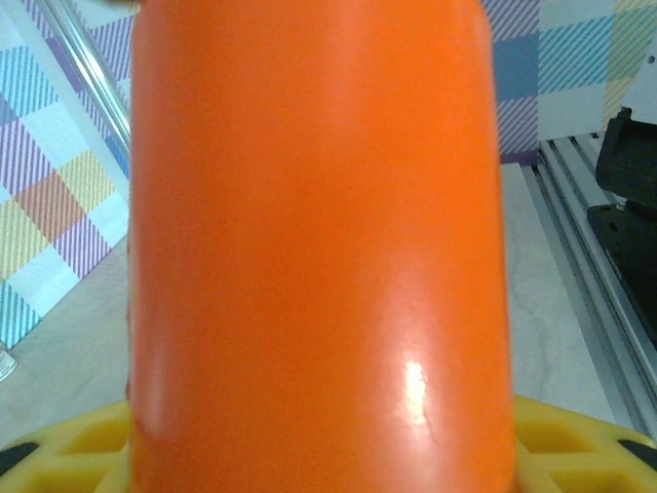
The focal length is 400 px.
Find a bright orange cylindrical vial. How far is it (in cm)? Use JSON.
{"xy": [318, 303], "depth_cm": 4.7}
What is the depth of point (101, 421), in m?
0.068
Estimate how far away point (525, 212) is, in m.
0.505
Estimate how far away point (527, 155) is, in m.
0.658
